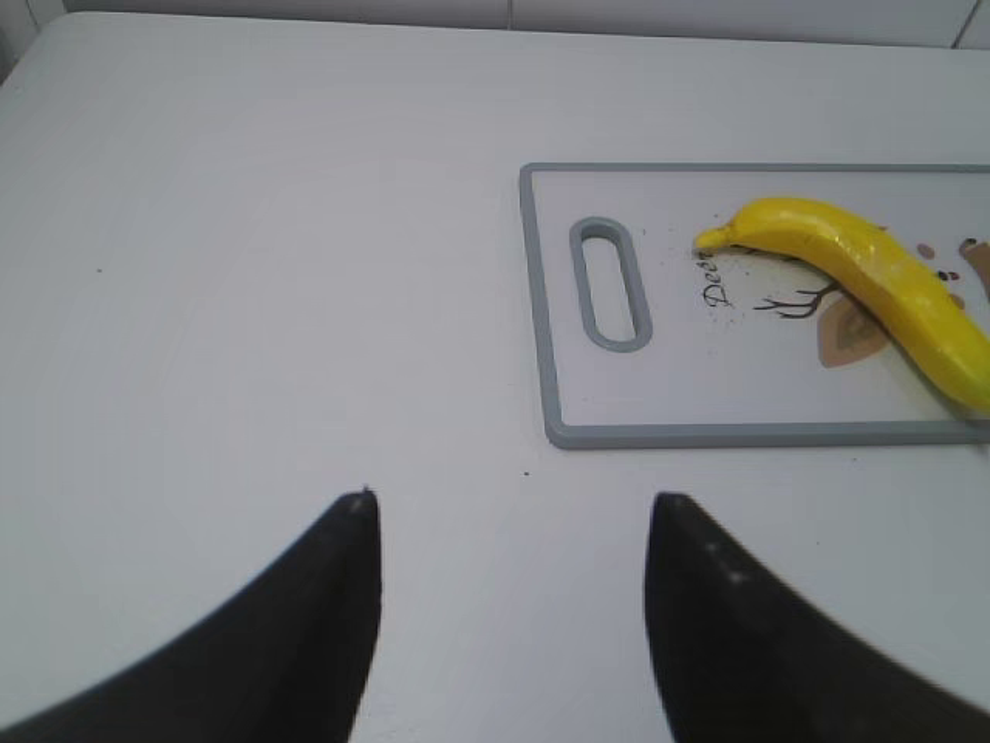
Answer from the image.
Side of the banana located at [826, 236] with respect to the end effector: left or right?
Right.
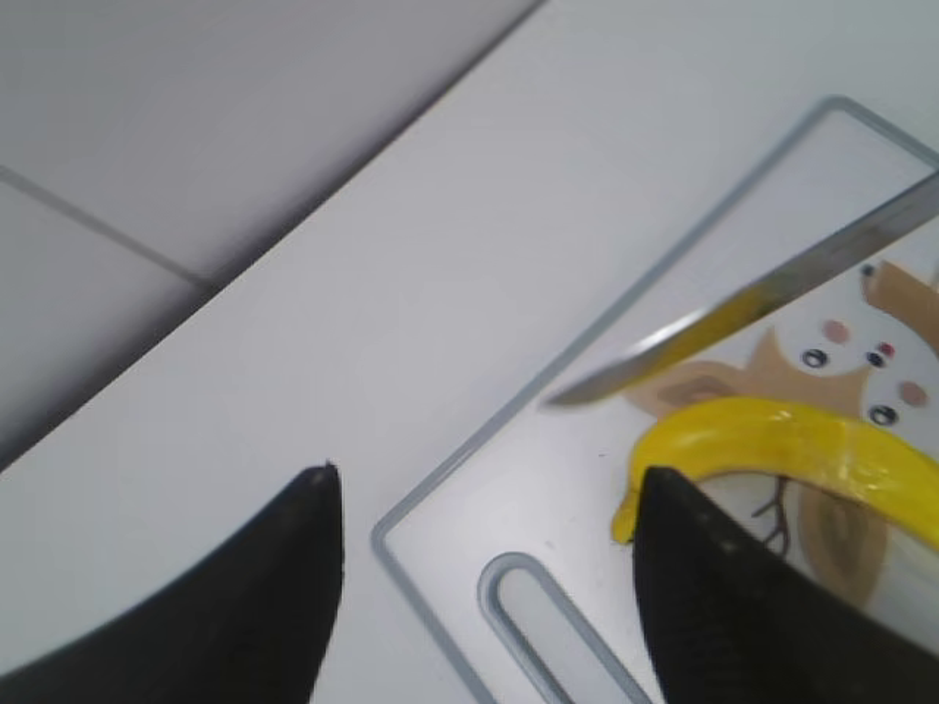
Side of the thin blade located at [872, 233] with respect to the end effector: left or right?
Right.
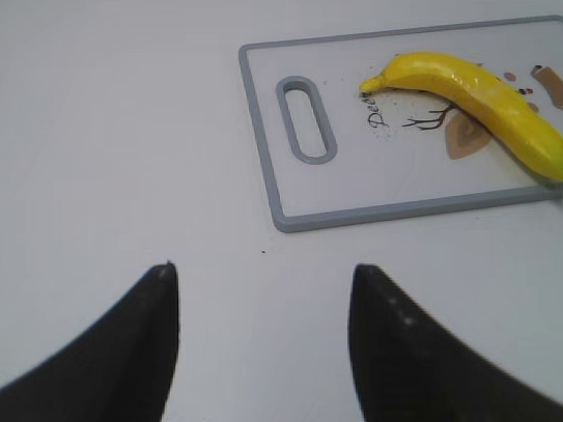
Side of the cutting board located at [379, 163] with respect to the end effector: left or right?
Right.
